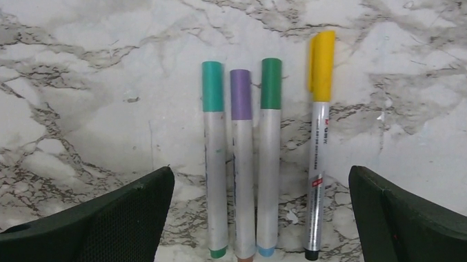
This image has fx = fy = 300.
Aligning the TCP with the purple cap at column 239, row 74 requires a shift to the left.
Taken left-right from the claw, the green cap at column 272, row 63 is located 0.006 metres to the right.
Laterally, the yellow-capped pen at column 323, row 42 lies away from the gripper tips by 0.036 metres to the right.
